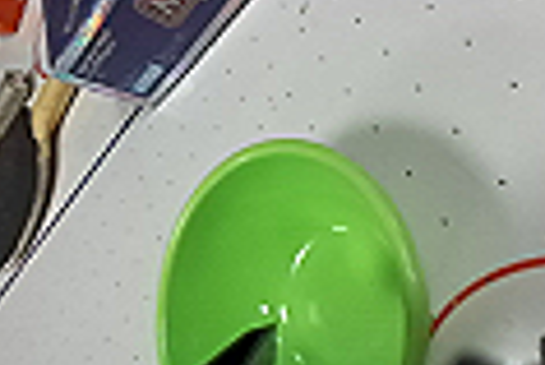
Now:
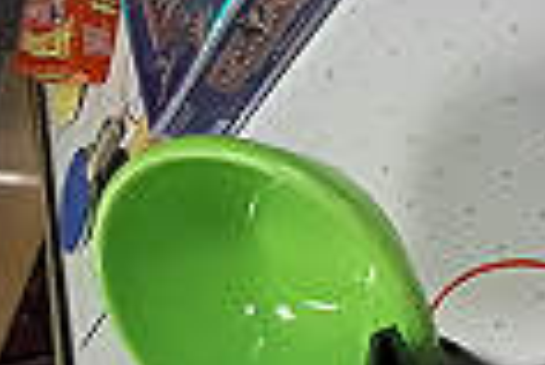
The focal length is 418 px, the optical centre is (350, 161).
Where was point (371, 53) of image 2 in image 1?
out of view
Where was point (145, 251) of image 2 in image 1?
out of view
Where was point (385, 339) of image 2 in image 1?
on the gripper
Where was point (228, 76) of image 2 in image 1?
out of view
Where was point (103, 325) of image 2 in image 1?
out of view
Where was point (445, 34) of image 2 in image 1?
out of view
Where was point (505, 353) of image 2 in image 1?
out of view
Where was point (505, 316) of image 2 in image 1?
out of view
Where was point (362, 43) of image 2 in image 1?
out of view
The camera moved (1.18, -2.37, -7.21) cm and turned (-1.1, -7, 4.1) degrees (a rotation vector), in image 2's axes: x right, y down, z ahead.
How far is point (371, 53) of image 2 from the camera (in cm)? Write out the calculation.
In image 1: out of view, so can't triangulate
Depth ≈ 26.9 cm
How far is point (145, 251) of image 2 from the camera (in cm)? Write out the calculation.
In image 1: out of view, so can't triangulate
Depth ≈ 16.7 cm
